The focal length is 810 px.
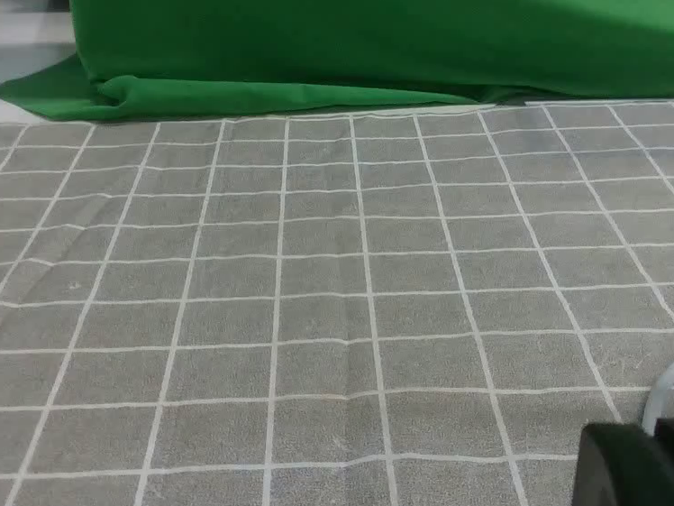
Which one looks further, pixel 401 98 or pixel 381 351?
pixel 401 98

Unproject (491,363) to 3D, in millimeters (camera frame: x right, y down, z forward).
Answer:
(68, 49, 355)

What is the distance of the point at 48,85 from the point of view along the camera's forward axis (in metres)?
0.65

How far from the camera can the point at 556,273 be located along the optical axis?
1.347 ft

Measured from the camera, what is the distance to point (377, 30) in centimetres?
59.4

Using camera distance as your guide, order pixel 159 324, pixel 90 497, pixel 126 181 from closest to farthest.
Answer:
pixel 90 497 < pixel 159 324 < pixel 126 181

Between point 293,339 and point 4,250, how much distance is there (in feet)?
0.61

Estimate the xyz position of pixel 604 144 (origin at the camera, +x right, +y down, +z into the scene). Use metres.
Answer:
(0.173, -0.070, 0.530)

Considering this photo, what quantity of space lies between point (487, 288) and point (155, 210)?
8.14 inches

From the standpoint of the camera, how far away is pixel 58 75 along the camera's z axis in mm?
668

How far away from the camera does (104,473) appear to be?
31.6 centimetres

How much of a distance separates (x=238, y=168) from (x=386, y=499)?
284 millimetres

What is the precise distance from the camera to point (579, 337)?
1.209ft

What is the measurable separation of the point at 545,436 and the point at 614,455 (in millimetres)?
227

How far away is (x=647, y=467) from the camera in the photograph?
0.10 m

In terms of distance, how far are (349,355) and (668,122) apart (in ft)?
1.04

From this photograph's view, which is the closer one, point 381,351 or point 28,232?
point 381,351

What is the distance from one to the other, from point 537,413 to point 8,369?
0.771ft

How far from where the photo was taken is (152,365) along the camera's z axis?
14.50 inches

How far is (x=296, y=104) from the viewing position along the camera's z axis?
0.61 metres

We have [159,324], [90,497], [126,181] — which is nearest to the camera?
[90,497]

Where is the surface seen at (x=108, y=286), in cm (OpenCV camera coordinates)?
(-11.8, 1.7, 42.3)
